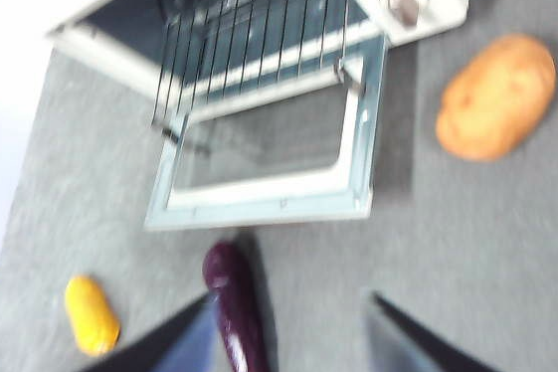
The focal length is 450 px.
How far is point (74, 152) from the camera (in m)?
0.777
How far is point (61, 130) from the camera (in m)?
0.830
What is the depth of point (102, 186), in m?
0.692
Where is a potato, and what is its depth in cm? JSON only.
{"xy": [495, 97], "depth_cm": 30.5}
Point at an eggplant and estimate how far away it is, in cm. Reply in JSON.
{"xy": [237, 325], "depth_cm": 42.1}
